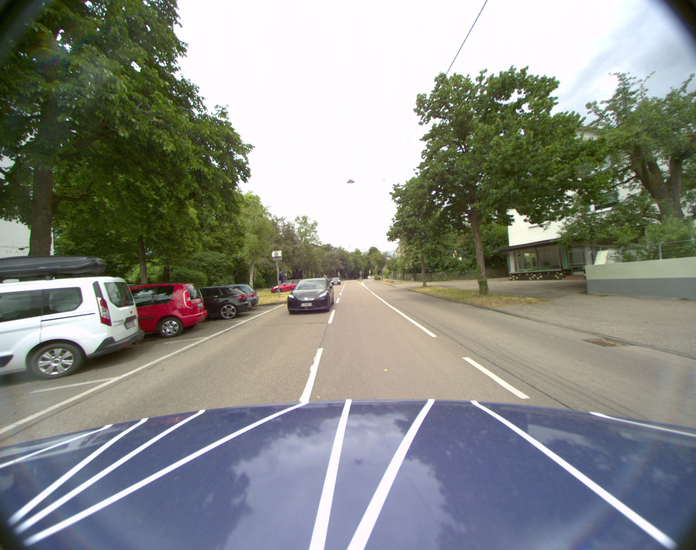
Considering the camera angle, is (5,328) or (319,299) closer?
(5,328)

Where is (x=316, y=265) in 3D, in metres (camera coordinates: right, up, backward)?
(-8.26, 3.21, -62.12)

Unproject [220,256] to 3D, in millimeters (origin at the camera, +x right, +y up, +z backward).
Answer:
(-15104, 2549, -28712)

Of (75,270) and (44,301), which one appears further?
(75,270)

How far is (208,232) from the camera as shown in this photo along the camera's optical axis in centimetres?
3160

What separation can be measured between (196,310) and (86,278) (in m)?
3.28

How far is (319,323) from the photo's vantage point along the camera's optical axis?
889cm

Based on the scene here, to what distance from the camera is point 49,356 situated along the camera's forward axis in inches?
167

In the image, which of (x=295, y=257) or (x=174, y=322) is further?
(x=295, y=257)

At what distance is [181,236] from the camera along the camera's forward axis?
791 inches

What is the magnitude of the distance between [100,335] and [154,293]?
281 cm

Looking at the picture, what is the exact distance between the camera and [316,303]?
1001cm

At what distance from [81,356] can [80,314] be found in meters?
0.76

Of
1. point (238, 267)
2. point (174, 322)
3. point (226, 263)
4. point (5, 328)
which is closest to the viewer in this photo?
point (5, 328)

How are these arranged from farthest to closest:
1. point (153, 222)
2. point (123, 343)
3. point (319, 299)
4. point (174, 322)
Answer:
point (153, 222) > point (319, 299) > point (174, 322) > point (123, 343)

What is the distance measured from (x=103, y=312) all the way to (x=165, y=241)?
17313 millimetres

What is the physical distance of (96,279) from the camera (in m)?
5.22

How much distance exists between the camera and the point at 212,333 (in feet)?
26.3

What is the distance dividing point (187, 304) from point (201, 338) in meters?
1.11

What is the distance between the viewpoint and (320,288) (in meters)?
11.7

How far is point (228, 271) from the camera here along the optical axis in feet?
104

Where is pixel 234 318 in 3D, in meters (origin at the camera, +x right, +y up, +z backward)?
(-4.72, -1.65, -10.02)

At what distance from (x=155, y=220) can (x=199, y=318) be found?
6728 millimetres
